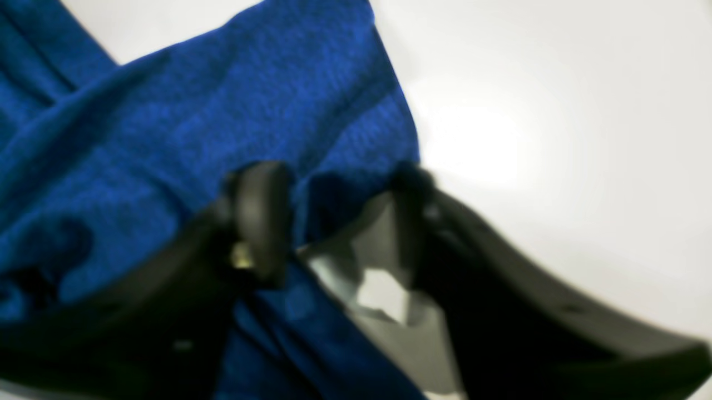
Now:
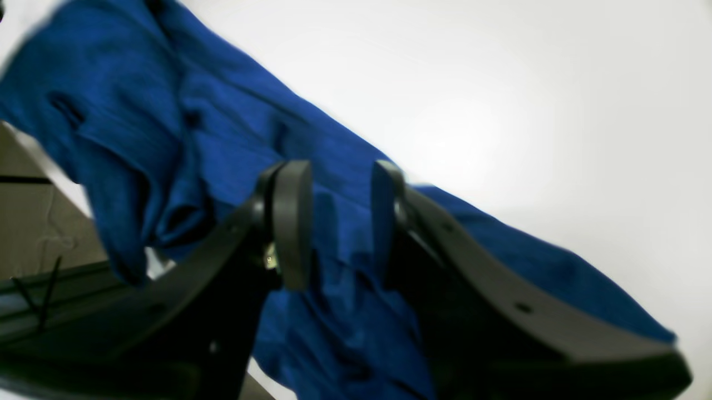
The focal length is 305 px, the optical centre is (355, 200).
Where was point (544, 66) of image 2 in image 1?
out of view
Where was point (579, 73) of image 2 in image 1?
out of view
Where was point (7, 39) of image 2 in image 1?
out of view
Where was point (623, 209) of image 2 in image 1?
out of view
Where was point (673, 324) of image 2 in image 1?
out of view
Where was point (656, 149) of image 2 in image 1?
out of view
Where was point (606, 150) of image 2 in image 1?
out of view
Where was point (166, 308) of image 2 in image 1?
on the gripper
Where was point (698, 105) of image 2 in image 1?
out of view
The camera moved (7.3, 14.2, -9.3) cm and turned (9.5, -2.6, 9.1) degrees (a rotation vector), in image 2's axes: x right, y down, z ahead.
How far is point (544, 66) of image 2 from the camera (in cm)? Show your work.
Match in image 1: out of view, so can't triangulate
Depth by eye: about 15.6 cm
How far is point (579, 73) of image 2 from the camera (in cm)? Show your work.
Match in image 1: out of view, so can't triangulate
Depth by eye: about 15.2 cm
